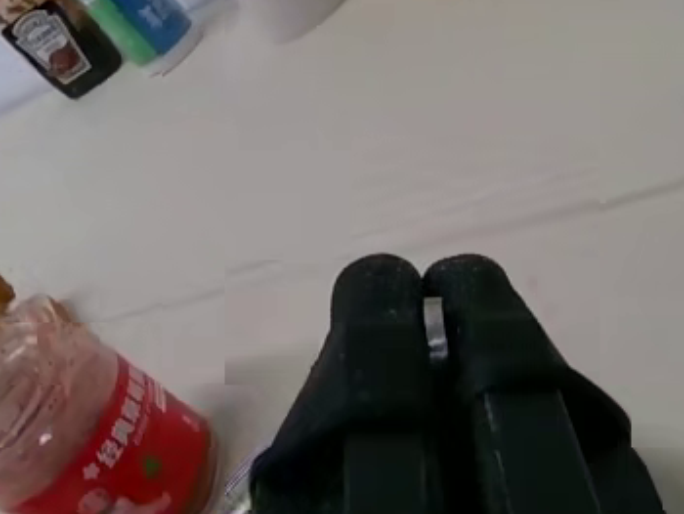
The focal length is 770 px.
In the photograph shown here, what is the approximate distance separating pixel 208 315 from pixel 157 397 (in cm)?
9.0

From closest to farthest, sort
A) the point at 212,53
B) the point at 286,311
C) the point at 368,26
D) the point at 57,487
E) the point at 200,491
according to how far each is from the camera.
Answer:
1. the point at 57,487
2. the point at 200,491
3. the point at 286,311
4. the point at 368,26
5. the point at 212,53

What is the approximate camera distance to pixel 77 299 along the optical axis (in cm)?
43.3

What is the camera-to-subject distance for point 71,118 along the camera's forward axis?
0.701 meters

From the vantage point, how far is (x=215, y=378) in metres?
0.308

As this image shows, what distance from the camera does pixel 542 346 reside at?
74 millimetres

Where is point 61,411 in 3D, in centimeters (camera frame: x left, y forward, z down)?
(8.0, 22.3, 4.4)

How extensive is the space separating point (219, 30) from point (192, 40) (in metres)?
0.025

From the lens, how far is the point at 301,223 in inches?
13.73

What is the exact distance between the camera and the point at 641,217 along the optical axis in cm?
23.6

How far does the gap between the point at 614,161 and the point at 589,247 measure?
0.123 ft

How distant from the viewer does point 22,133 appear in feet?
2.504

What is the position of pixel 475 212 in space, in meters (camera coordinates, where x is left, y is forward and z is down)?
(-0.049, 0.283, -0.016)

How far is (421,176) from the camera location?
31.9 cm

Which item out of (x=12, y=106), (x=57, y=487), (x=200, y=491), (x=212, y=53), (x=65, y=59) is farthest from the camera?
(x=12, y=106)

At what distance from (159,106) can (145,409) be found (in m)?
0.377

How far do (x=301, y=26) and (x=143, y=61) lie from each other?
0.588 feet

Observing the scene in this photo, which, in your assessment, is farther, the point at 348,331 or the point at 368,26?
the point at 368,26

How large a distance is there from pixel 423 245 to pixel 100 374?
0.403 ft

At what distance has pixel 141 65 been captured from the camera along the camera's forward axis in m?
0.627

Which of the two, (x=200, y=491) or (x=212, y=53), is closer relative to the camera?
(x=200, y=491)

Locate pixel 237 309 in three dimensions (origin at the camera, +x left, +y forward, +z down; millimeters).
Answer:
(45, 332, 23)

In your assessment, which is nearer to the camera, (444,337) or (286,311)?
(444,337)
